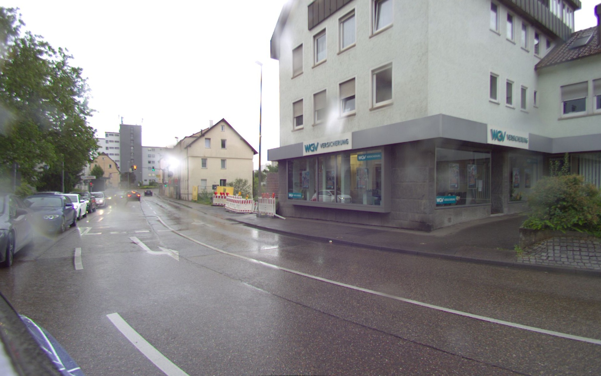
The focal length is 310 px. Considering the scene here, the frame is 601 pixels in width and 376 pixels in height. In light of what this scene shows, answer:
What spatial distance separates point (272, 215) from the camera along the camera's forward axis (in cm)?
1713

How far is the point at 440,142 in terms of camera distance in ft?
33.9

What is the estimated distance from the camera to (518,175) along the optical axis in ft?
45.8

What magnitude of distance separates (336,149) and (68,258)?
31.1 ft

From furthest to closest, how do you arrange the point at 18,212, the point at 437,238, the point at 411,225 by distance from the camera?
the point at 411,225 > the point at 437,238 > the point at 18,212

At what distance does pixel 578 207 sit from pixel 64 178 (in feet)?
139

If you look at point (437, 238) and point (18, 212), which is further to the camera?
point (437, 238)

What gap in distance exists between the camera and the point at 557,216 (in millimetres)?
7001

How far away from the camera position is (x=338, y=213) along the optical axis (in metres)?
13.7

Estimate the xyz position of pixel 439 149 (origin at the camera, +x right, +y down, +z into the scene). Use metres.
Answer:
(4.87, -1.23, 10.63)

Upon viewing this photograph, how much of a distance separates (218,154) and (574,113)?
39.5 meters

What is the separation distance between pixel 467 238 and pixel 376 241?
2.55 m

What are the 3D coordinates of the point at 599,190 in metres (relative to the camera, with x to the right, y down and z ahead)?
(6.62, 0.07, 6.82)

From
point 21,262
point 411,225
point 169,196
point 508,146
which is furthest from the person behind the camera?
point 169,196

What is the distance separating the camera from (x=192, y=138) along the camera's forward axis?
5287cm

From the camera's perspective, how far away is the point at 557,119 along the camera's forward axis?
14537mm

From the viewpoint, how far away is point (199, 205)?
35.7 metres

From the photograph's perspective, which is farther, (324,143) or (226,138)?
(226,138)

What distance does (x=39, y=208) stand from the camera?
11.6 meters

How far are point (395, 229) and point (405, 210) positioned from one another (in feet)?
2.53

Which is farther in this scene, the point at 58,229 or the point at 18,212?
the point at 58,229

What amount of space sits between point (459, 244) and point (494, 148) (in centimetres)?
621

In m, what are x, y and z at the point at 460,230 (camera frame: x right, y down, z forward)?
(5.27, 1.34, 10.01)
